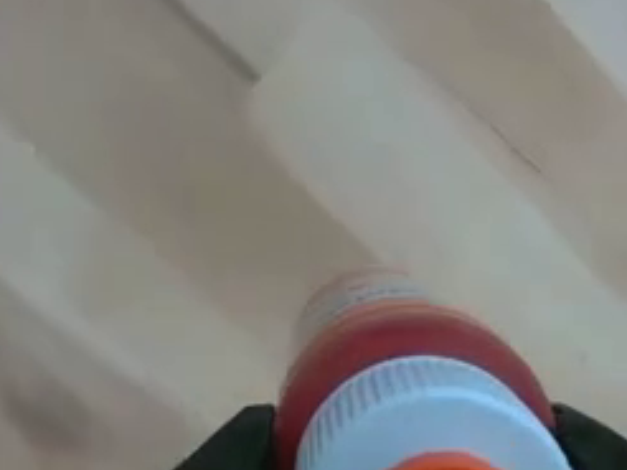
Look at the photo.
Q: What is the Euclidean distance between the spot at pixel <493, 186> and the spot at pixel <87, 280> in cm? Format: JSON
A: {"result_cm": 12.5}
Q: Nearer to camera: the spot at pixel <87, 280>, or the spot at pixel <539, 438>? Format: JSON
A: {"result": "spot at pixel <539, 438>"}
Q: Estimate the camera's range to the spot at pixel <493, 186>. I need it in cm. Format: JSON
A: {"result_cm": 25.5}
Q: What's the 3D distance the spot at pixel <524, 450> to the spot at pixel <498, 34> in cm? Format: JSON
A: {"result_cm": 19.3}
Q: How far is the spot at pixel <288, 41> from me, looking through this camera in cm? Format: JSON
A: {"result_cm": 24.4}
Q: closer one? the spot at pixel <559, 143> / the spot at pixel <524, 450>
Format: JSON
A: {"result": "spot at pixel <524, 450>"}
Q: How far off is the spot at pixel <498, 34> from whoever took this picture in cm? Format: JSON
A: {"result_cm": 25.1}
